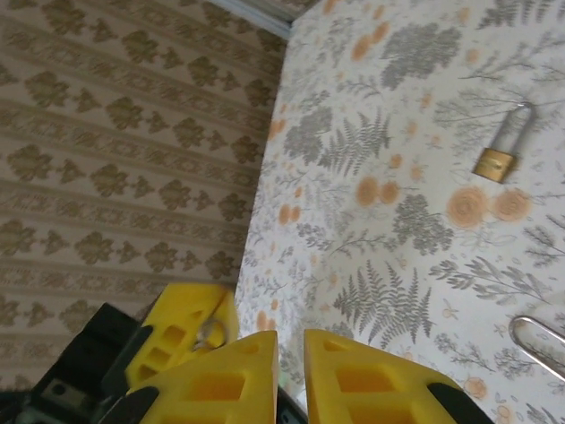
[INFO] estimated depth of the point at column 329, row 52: 625 millimeters.
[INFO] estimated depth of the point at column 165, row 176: 765 millimeters.
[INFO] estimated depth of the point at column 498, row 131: 322 millimeters.
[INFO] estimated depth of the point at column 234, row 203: 844 millimeters.
